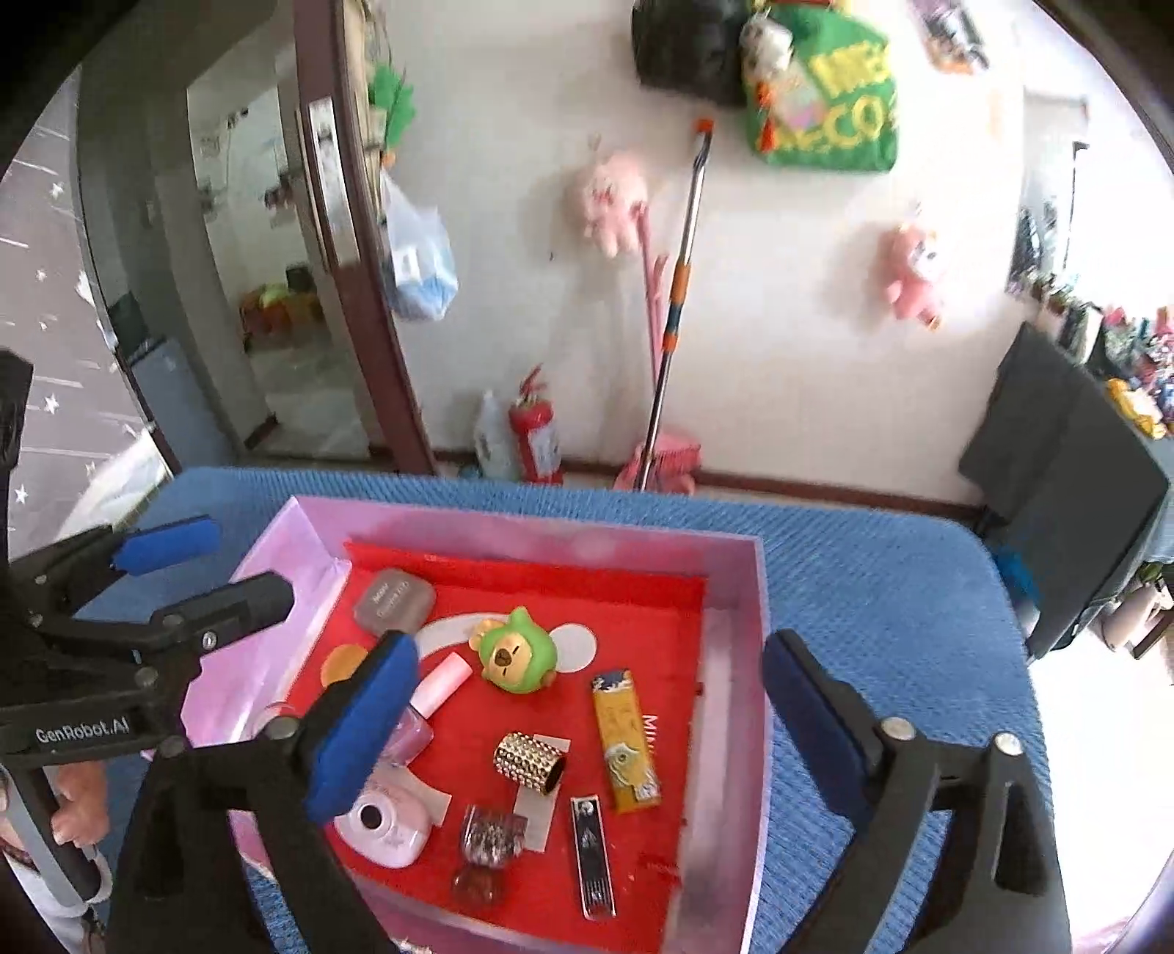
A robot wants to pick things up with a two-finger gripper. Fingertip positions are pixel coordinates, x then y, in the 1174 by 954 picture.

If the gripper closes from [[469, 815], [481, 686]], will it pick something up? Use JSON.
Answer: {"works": false, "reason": "finger_hits_object"}

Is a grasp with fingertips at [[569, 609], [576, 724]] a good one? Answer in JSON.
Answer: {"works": false, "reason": "slips"}

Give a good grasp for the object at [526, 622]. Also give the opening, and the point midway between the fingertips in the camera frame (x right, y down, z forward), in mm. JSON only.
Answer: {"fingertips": [[465, 683], [570, 641]], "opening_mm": 65, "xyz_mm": [-40, 86, 241]}

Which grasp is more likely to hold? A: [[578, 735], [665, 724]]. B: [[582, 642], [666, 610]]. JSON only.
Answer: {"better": "A", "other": "misses"}

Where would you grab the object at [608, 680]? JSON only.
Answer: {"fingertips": [[580, 748], [667, 732]]}

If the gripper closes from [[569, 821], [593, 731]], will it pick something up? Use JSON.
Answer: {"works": false, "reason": "slips"}

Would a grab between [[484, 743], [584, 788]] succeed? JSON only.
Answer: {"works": true}

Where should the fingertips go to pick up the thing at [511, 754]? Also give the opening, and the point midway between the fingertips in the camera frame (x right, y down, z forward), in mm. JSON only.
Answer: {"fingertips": [[511, 804], [553, 729]], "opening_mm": 46, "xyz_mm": [-28, 129, 199]}

